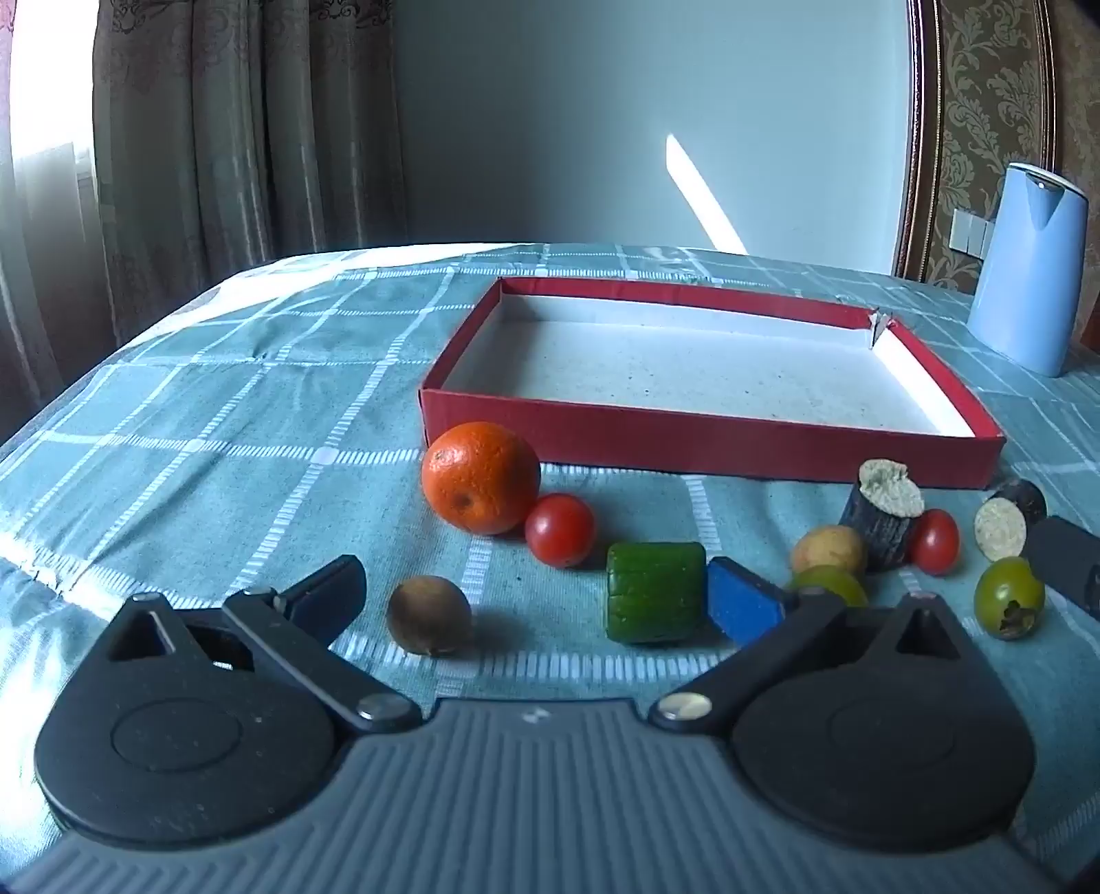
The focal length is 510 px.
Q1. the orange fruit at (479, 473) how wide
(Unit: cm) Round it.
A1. The orange fruit at (479, 473) is approximately 4 cm in width.

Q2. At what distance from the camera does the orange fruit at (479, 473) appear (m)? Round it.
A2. In camera coordinates, the orange fruit at (479, 473) has a depth of 0.18 m.

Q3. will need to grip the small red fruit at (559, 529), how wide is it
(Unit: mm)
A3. The small red fruit at (559, 529) measures 25 mm across.

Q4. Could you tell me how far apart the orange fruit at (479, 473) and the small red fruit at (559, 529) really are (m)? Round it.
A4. The segment joining the orange fruit at (479, 473) and the small red fruit at (559, 529) has a length of 0.03 m.

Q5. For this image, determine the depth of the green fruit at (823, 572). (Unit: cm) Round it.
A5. The green fruit at (823, 572) has a depth from the camera of 15 cm.

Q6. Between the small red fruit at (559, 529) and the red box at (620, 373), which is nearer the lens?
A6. Comparing how far the red box at (620, 373) and the small red fruit at (559, 529) are from the camera, the nearer is the small red fruit.

